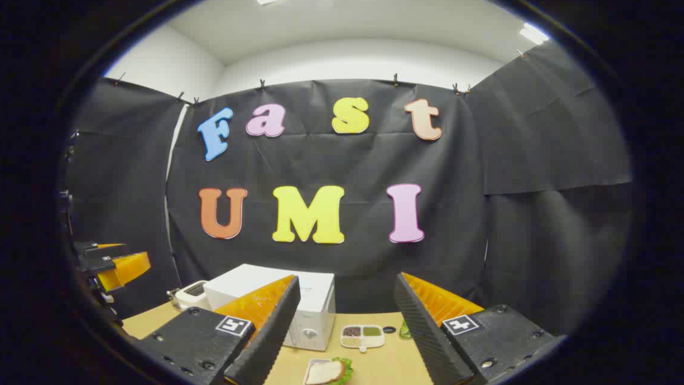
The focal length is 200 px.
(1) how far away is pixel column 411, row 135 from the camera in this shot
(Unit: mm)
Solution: Roughly 885mm
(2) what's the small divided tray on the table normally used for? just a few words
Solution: holding small portions separately
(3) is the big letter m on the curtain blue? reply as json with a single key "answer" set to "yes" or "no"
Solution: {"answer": "no"}
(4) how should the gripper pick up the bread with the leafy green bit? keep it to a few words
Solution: gently, without squashing it
